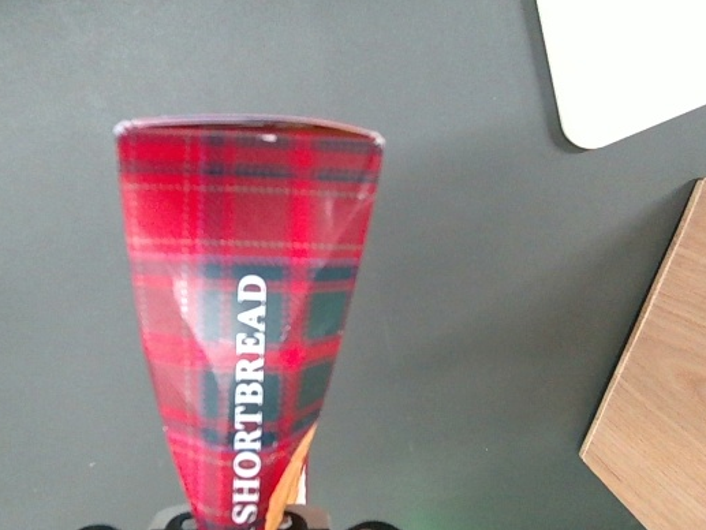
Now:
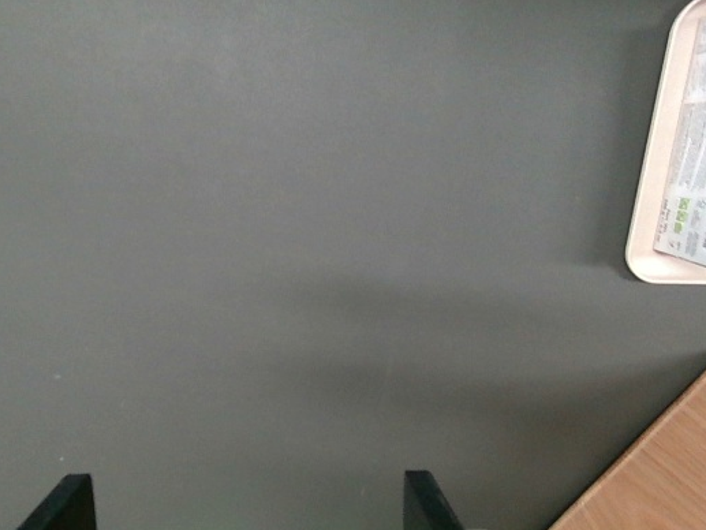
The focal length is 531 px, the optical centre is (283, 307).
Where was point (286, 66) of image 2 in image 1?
[160, 99]
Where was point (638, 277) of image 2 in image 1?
[583, 148]
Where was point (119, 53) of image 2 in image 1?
[2, 158]
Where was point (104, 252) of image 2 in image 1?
[78, 341]
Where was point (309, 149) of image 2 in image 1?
hidden
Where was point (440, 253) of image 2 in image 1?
[385, 207]
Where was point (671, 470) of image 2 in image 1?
[687, 317]
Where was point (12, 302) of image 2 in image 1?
[21, 419]
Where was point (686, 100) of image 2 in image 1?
out of view
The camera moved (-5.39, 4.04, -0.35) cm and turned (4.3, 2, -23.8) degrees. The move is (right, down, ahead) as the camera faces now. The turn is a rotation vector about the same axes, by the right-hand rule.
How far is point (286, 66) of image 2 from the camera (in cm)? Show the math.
In image 1: (160, 99)
Lens distortion: small
With the camera's turn undone = (160, 99) rotated by (-4.3, -2, 23.8) degrees = (229, 107)
Disparity in x = 229 - 286 = -57 px
Pixels from centre = 229 - 283 = -54 px
Depth = (focal length * move right - pixels from centre * move ahead) / disparity = (531 * (-5.39) - (-54) * (-0.35)) / (-57) = (-2862.09 - 18.9) / (-57) = -2880.99 / (-57) = 50.5 cm
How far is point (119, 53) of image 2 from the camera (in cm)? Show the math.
In image 1: (2, 158)
Lens distortion: small
With the camera's turn undone = (2, 158) rotated by (-4.3, -2, 23.8) degrees = (62, 94)
Disparity in x = 62 - 119 = -57 px
Pixels from centre = 62 - 283 = -221 px
Depth = (focal length * move right - pixels from centre * move ahead) / disparity = (531 * (-5.39) - (-221) * (-0.35)) / (-57) = (-2862.09 - 77.35) / (-57) = -2939.44 / (-57) = 51.6 cm
